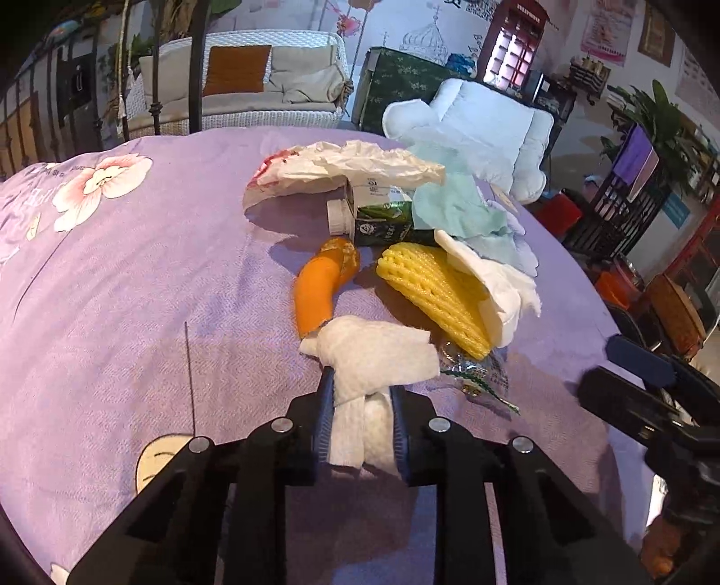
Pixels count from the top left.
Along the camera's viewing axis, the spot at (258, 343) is 0.139 meters out.
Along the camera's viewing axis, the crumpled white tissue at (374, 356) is 0.114 meters out.
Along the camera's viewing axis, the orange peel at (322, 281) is 0.150 meters out.
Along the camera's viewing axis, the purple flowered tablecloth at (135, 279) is 0.138 meters out.
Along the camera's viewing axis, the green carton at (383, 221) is 0.178 meters out.
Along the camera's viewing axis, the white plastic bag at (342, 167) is 0.121 meters out.
